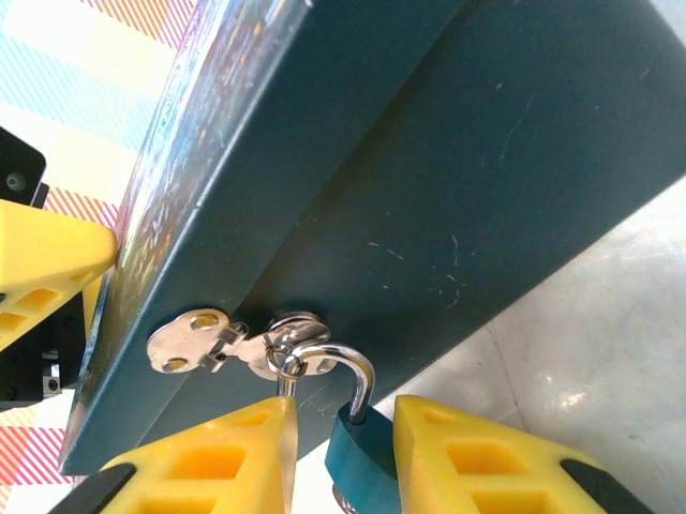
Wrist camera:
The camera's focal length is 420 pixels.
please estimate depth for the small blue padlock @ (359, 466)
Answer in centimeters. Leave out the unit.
9.1
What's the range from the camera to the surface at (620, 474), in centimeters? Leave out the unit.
7.2
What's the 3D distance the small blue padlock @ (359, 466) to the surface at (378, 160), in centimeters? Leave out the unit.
6.6
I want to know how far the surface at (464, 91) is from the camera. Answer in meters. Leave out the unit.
0.059
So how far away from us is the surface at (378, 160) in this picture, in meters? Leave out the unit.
0.066
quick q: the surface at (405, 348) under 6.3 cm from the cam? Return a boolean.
False
